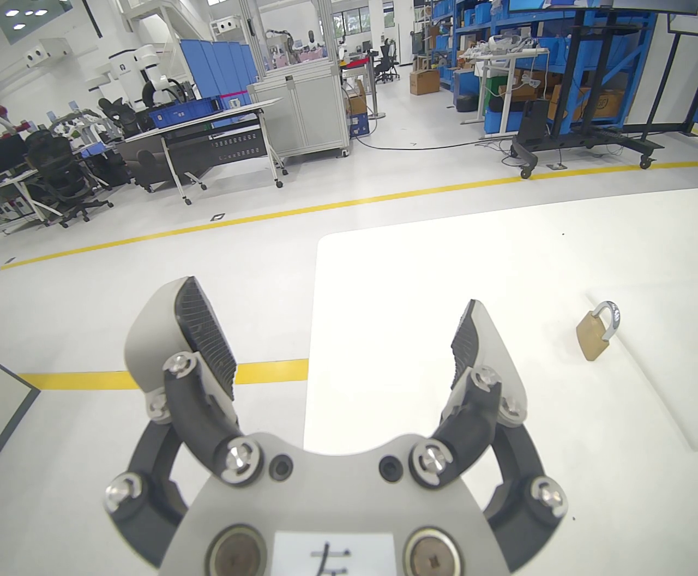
> I'd like the distance from the camera to the padlock @ (592,335). (in centimeters)
~26.3 cm
> The padlock @ (592,335): how wide, in centimeters?
~3.3 cm
